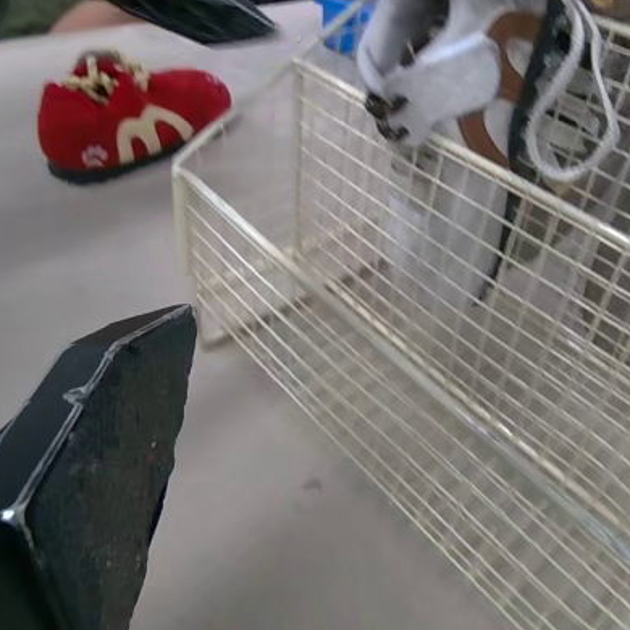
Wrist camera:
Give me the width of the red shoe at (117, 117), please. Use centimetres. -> 7.9 cm
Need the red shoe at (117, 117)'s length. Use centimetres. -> 12.9 cm
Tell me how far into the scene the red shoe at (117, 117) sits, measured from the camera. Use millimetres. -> 421 mm
